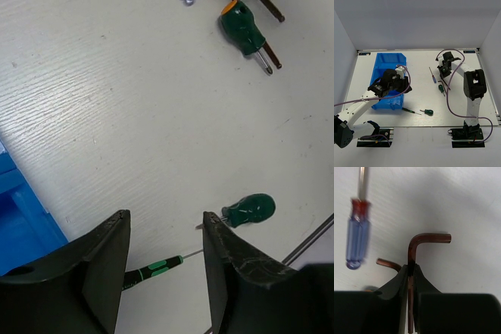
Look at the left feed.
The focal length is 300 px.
Q1. The slim dark screwdriver near (x=151, y=269): left or right of the hand?
1. right 2. left
A1. 2

